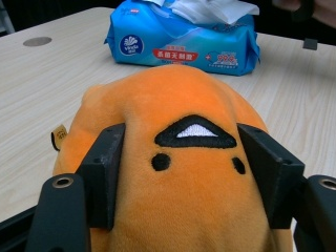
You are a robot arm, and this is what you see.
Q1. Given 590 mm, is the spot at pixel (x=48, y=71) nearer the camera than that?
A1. Yes.

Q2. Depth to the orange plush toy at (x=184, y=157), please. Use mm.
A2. 80 mm.

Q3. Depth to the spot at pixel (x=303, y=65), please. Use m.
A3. 0.343 m.

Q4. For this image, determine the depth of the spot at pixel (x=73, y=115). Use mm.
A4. 247 mm.

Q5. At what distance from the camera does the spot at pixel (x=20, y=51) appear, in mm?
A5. 378 mm.

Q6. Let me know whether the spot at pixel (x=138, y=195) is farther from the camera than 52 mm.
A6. Yes.

